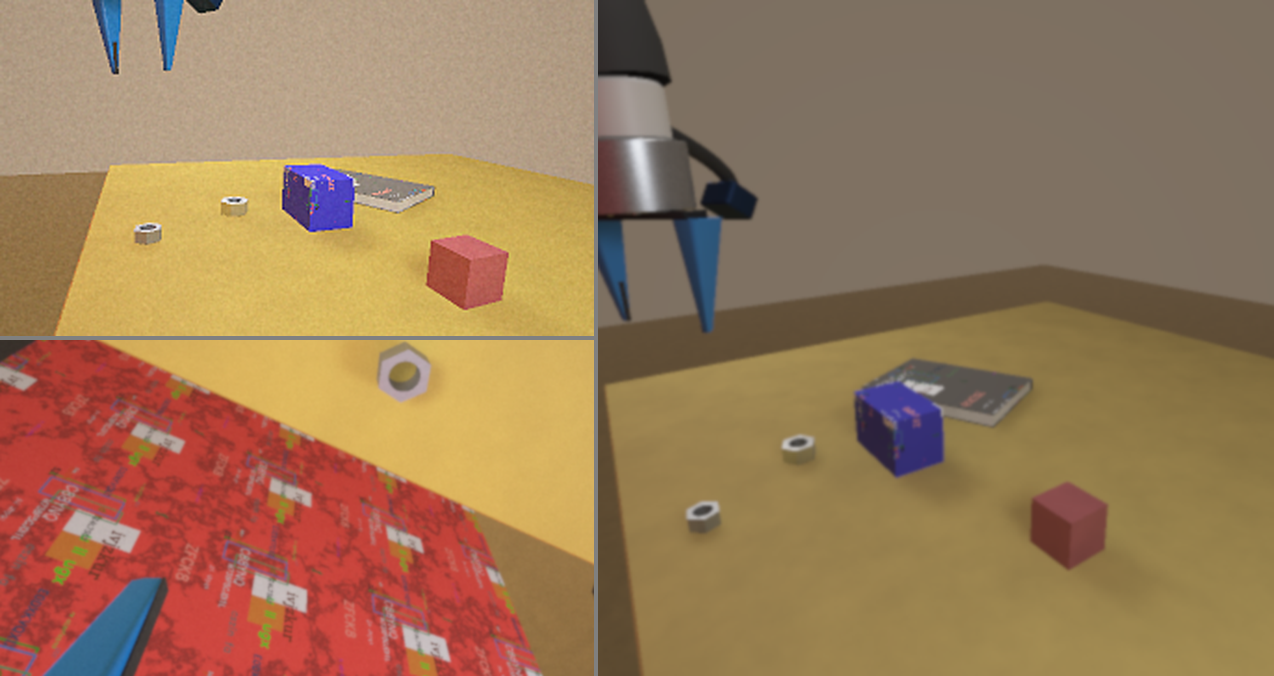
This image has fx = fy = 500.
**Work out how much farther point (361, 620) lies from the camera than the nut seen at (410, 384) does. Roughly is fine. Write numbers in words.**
Twelve inches.

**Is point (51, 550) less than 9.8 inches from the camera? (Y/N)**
N.

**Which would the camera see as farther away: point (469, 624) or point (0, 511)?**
Point (469, 624).

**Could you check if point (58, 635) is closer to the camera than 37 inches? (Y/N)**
Y.

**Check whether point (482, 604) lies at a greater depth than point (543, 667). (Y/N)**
N.

